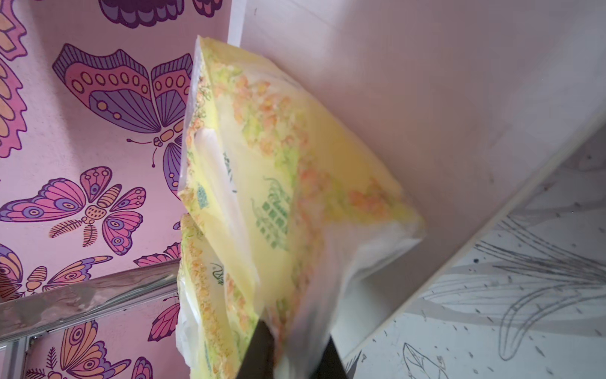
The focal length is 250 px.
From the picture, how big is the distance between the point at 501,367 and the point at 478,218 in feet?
0.350

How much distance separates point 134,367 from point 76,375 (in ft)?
0.364

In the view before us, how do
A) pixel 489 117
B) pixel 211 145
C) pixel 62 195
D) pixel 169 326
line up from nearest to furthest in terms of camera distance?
pixel 489 117 < pixel 211 145 < pixel 62 195 < pixel 169 326

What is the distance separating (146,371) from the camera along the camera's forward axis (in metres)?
0.605

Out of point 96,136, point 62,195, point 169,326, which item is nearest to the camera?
point 96,136

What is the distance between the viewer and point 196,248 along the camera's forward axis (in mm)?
191

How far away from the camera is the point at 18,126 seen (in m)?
0.313

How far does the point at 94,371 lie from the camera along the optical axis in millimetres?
572

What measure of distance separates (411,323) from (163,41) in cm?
40.3

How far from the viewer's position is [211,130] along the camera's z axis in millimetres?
128

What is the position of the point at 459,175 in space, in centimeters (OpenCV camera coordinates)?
(4.3, -0.4, 7.3)

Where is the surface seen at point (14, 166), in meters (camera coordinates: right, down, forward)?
(-0.419, -0.030, 0.342)

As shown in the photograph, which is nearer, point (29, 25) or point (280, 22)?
point (280, 22)

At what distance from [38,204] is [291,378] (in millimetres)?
545

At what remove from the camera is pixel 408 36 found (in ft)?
0.252

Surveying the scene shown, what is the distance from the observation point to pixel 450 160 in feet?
0.244

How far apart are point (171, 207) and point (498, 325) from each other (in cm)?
56.6

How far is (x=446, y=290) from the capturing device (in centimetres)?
14.8

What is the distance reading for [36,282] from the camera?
507 mm

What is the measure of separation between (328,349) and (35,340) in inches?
32.90

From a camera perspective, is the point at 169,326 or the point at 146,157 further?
the point at 169,326

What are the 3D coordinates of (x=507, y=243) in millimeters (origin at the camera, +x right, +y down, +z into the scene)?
(92, 22, 121)

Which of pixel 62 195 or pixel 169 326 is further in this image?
pixel 169 326
